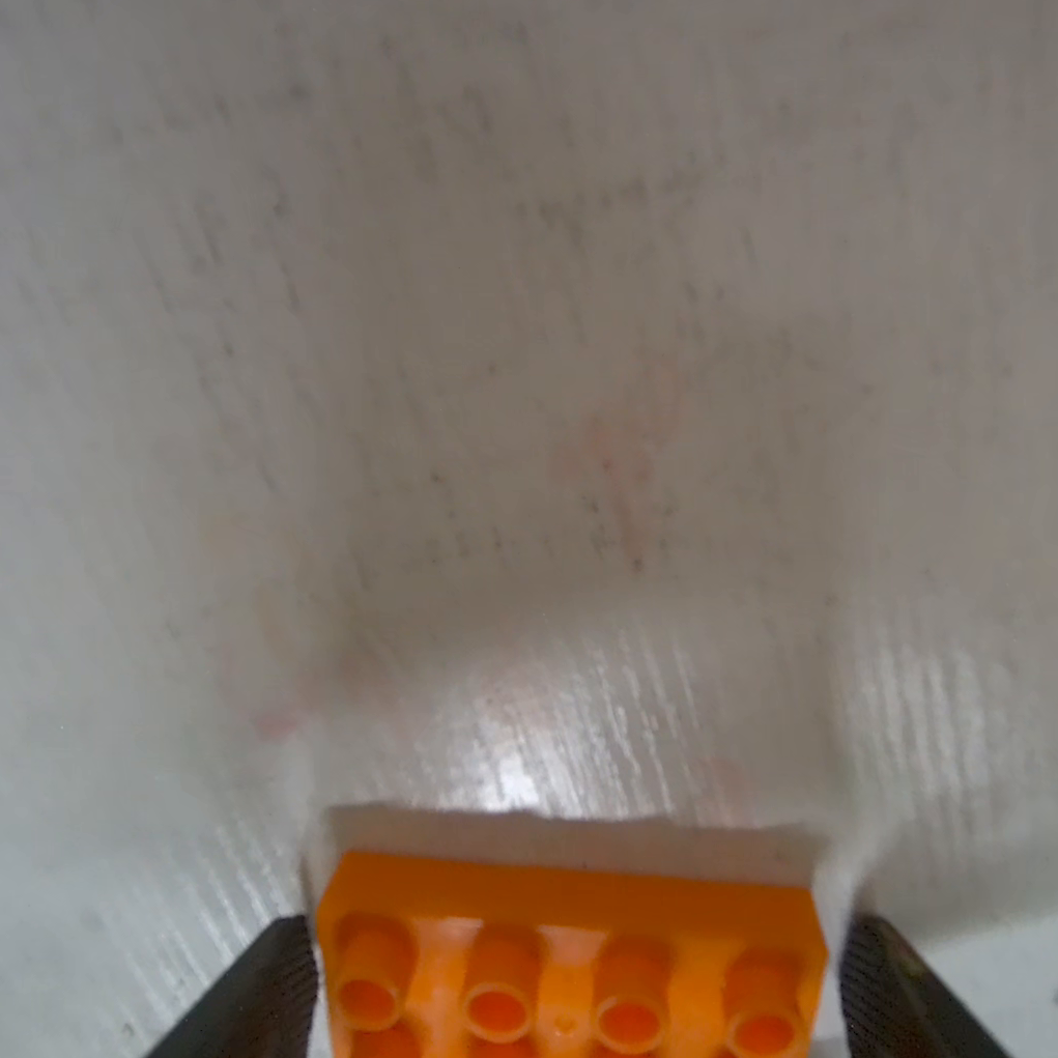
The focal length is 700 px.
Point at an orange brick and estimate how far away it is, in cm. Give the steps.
Location: (606, 995)
Opposite edges: (328, 985), (811, 1025)
Size in the image = √((811 - 328)² + (1025 - 985)²) = 485 px
Real size ≈ 5.9 cm
Depth = focal length · real size / size in the image = 700 · 5.9 / 485 = 8.5 cm
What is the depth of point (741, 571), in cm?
8.4
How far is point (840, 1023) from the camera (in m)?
0.103
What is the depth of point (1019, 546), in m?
0.082
